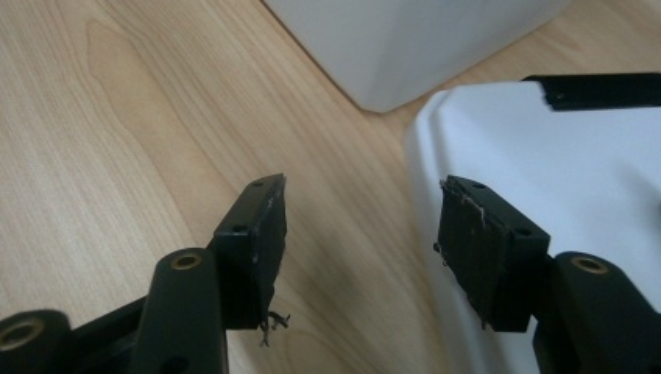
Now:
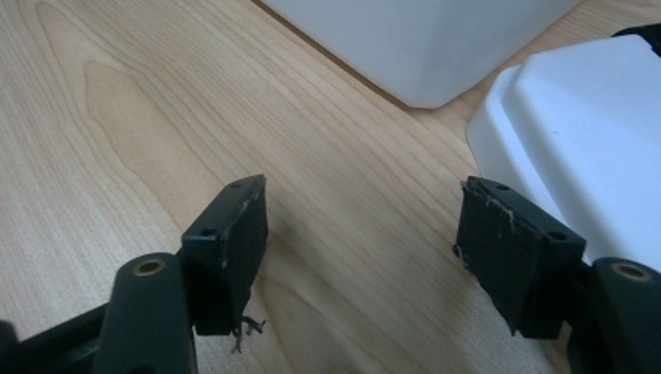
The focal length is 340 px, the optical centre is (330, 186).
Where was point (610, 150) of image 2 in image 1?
[486, 171]
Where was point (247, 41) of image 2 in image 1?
[236, 23]
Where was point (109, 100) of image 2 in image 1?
[109, 61]
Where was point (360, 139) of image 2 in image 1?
[318, 129]
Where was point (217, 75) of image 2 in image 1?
[206, 53]
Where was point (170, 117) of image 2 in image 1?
[163, 86]
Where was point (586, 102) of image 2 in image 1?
[483, 132]
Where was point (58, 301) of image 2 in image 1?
[65, 226]
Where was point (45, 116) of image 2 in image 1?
[51, 67]
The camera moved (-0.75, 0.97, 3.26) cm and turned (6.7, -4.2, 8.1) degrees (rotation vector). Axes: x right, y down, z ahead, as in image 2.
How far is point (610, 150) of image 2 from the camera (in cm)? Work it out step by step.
Same point in image 1: (486, 171)
Lens distortion: small
Corrected for the turn = (486, 171) rotated by (-6.7, 4.2, -8.1) degrees = (516, 186)
Disparity in x = 516 - 610 = -94 px
Pixels from centre = 516 - 330 = 186 px
Depth = (focal length · move right - pixels from centre · move ahead) / disparity = (340 · (-0.75) - 186 · 3.26) / (-94) = (-255 - 606.36) / (-94) = -861.36 / (-94) = 9.2 cm
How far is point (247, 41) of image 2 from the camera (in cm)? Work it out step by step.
Same point in image 1: (236, 23)
Lens distortion: small
Corrected for the turn = (236, 23) rotated by (-6.7, 4.2, -8.1) degrees = (248, 84)
Disparity in y = 84 - 41 = 43 px
Pixels from centre = 84 - 186 = -102 px
Depth = (focal length · move down - pixels from centre · move ahead) / disparity = (340 · 0.97 - (-102) · 3.26) / 43 = (329.8 - (-332.52)) / 43 = 662.32 / 43 = 15.4 cm
